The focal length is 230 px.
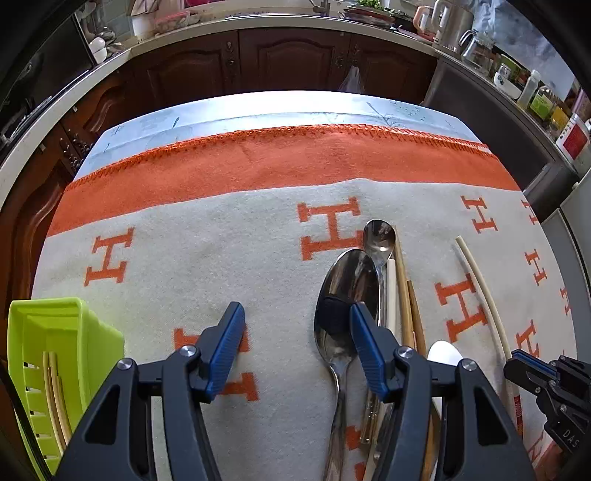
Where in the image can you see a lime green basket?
(85, 333)

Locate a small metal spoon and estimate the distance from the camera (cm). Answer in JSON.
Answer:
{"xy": [378, 236], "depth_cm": 14.5}

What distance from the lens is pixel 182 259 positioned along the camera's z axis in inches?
5.40

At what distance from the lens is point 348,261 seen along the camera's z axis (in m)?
0.117

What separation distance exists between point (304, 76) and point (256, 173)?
0.691 metres

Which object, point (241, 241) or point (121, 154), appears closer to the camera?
point (241, 241)

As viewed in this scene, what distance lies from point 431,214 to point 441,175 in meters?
0.070

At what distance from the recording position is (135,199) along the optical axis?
15.9 cm

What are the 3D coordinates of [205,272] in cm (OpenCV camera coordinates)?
(-5.6, 1.3, 13.5)

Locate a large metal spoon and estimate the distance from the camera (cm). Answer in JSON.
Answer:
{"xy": [347, 292], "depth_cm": 11.1}

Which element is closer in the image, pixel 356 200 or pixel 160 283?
pixel 160 283

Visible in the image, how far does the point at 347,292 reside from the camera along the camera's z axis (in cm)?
11.1

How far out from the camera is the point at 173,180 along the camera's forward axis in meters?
0.170

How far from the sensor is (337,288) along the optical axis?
0.111 metres

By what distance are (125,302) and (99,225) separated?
8.6cm

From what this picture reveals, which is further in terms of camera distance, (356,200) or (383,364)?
(356,200)

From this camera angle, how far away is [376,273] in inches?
4.74

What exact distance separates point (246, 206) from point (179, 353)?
0.113 m

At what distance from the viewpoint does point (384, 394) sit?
6.1 centimetres

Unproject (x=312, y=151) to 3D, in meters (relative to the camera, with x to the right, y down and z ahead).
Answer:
(0.017, -0.090, 0.194)
